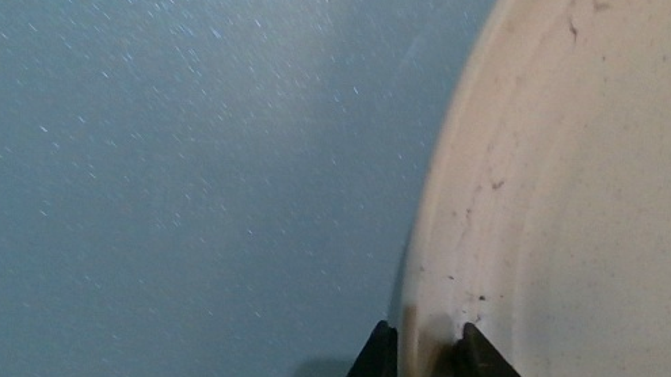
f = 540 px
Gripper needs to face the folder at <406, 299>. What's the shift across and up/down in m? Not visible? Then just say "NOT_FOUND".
NOT_FOUND
